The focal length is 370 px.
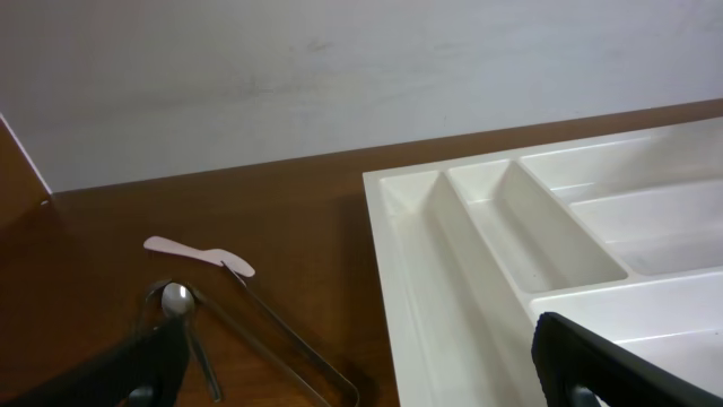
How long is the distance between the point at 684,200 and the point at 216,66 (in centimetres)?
60.0

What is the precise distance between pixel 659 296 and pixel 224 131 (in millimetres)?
587

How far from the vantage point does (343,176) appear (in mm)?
546

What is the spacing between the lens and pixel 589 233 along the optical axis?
0.30 m

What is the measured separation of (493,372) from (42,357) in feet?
1.28

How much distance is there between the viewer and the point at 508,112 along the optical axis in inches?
23.72

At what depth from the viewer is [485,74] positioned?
0.57m

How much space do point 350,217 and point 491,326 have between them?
0.712 feet

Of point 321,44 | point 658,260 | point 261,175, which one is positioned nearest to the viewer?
point 658,260

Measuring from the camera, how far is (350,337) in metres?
0.30

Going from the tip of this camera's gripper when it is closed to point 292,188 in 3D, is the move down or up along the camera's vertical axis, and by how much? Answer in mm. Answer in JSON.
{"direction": "up", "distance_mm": 57}

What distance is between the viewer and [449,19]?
533mm

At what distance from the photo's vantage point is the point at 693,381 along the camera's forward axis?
0.23 m

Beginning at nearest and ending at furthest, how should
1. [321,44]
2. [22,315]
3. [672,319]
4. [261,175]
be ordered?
1. [672,319]
2. [22,315]
3. [321,44]
4. [261,175]

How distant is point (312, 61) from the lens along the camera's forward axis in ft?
1.82

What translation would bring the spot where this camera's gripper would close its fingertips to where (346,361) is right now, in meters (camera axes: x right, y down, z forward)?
(-0.012, 0.088, 0.190)

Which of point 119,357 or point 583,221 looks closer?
point 119,357

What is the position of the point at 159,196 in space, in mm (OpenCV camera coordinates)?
(-323, -13, 581)

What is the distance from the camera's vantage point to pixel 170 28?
0.53 metres

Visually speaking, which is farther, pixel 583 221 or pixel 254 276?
pixel 254 276

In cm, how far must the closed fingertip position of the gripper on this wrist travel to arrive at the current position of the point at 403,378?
13.9

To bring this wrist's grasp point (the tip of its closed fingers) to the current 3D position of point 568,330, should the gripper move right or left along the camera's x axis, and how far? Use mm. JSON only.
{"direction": "right", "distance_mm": 47}

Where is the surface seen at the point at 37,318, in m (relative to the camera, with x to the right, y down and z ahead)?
(-0.337, 0.118, 0.376)

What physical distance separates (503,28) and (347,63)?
0.779 ft

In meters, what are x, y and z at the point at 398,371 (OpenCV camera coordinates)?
(0.021, 0.099, 0.218)

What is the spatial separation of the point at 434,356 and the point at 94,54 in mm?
625

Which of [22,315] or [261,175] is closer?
[22,315]
